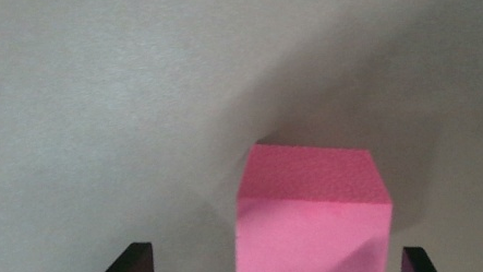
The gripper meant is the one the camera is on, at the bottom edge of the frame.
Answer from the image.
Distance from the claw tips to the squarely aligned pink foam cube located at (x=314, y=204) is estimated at 2.9 cm.
